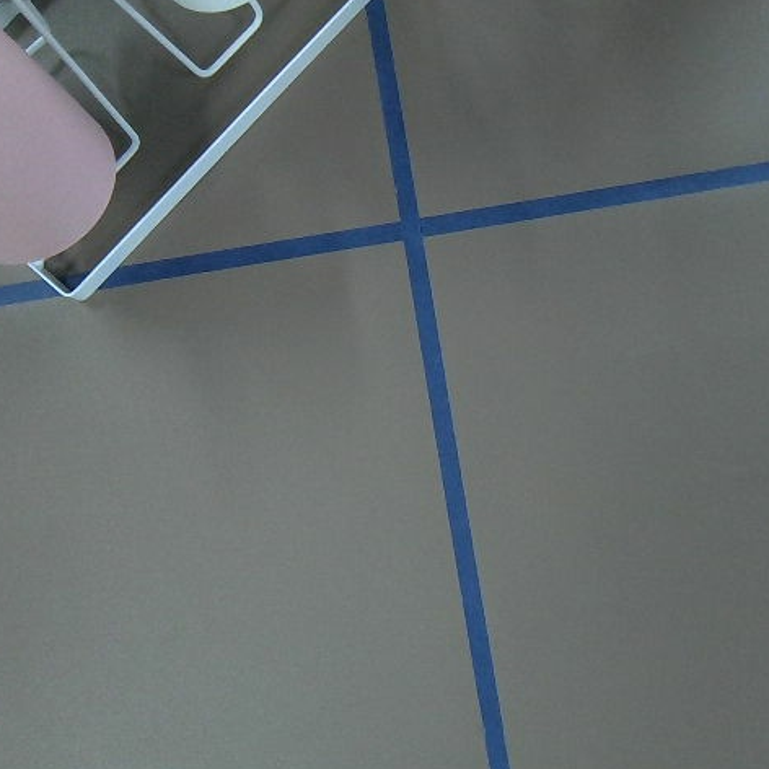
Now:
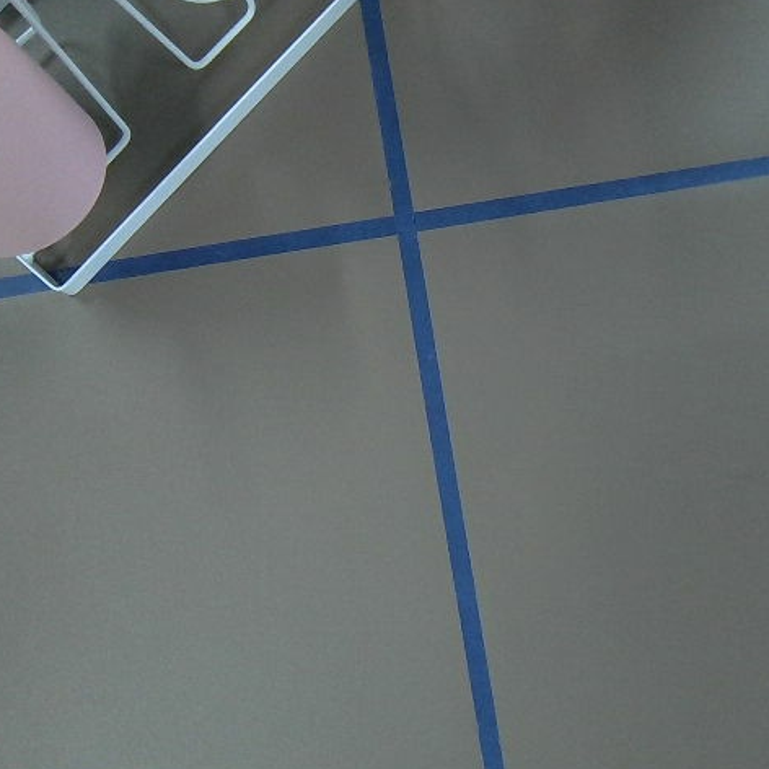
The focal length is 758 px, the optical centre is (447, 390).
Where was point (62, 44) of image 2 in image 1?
[72, 53]
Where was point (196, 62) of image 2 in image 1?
[204, 70]
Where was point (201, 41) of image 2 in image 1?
[209, 50]
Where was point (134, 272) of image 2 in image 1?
[143, 279]
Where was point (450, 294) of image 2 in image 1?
[456, 298]
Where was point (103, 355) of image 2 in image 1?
[112, 360]
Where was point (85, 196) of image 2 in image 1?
[95, 202]
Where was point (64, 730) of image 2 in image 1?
[73, 732]
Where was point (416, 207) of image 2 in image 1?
[422, 213]
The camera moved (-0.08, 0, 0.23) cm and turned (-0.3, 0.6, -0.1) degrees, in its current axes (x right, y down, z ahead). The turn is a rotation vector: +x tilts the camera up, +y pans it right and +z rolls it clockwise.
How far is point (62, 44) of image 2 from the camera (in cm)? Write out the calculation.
Match in image 1: (72, 53)
Lens distortion: small
With the camera's turn undone = (72, 53) rotated by (0.3, -0.6, 0.1) degrees = (62, 46)
Disparity in y = 46 - 44 = 2 px, too small to triangulate
Depth ≈ 39.0 cm
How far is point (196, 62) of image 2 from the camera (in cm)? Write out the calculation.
Match in image 1: (204, 70)
Lens distortion: small
With the camera's turn undone = (204, 70) rotated by (0.3, -0.6, 0.1) degrees = (195, 64)
Disparity in y = 64 - 62 = 2 px, too small to triangulate
Depth ≈ 38.5 cm
